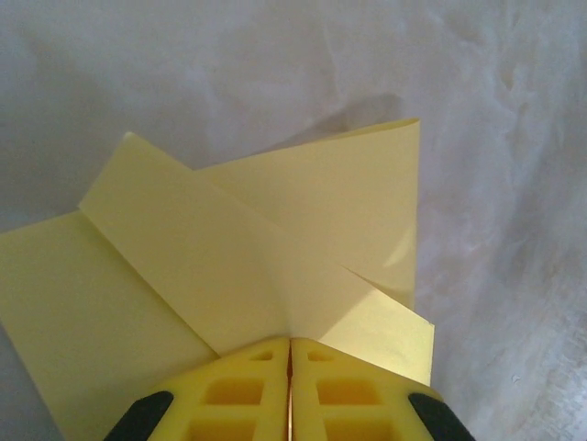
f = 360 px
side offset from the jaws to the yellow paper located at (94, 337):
left 36 mm
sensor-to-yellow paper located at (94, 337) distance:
65 mm
